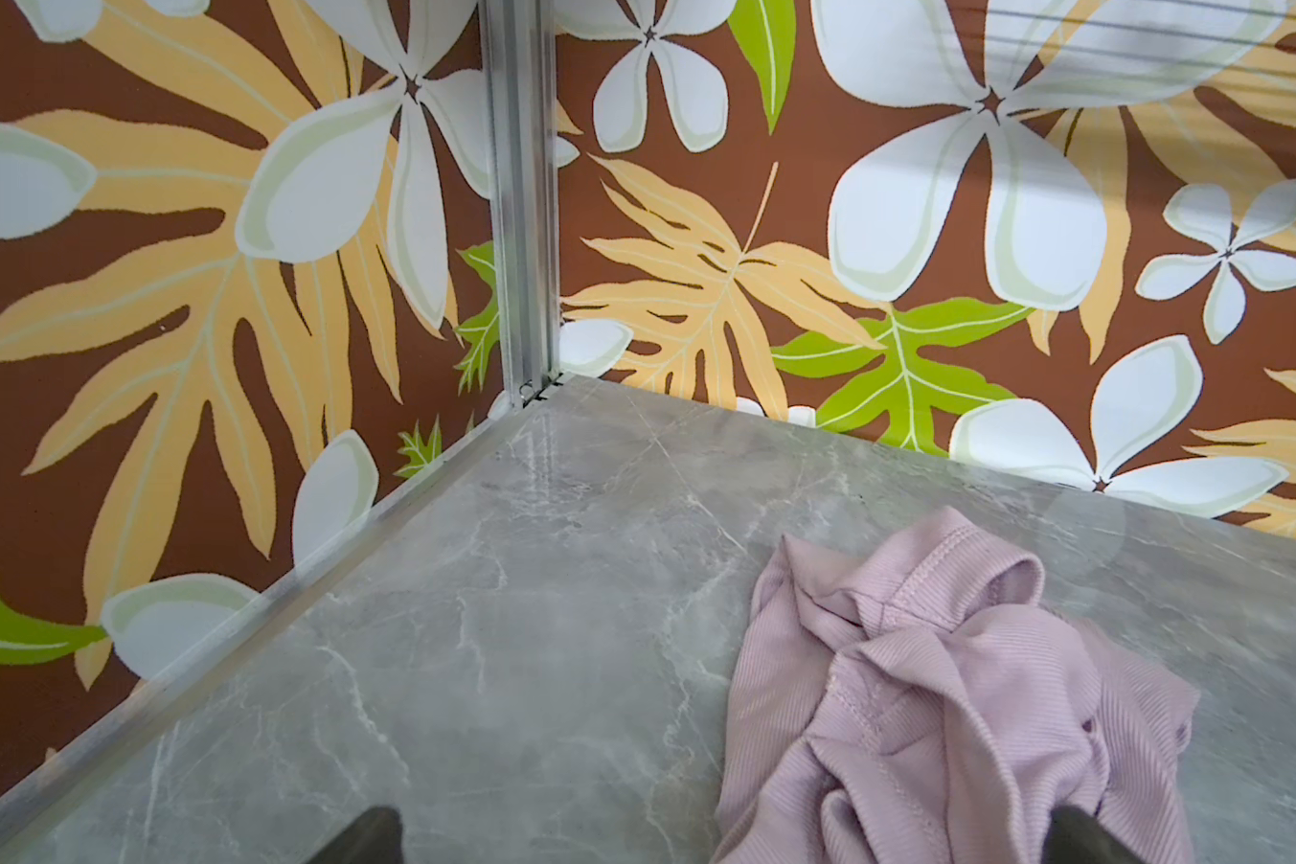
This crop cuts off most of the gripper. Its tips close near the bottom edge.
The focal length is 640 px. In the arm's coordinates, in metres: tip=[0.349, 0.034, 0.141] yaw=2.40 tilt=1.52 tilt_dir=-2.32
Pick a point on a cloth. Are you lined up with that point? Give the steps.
Cloth: at (928, 761)
Spot straight below the gripper: below the image
Error right in the image ≈ 0.082 m
Error up in the image ≈ 0.086 m
Image right, in the arm's axes = (cos(yaw), sin(yaw)) = (cos(2.40), sin(2.40)) = (-0.737, 0.675)
Image up, in the arm's axes = (-sin(yaw), cos(yaw)) = (-0.675, -0.737)
Move = error right * image right + error up * image up = 0.082 * (-0.737, 0.675) + 0.086 * (-0.675, -0.737) = (-0.118, -0.008) m
New position = tip + move = (0.349, 0.034) + (-0.118, -0.008) = (0.231, 0.026) m
Length of the move = sqrt((-0.118)^2 + (-0.008)^2) = 0.118 m
Lined up (within 0.02 m)? 0.118 >= 0.02, so no
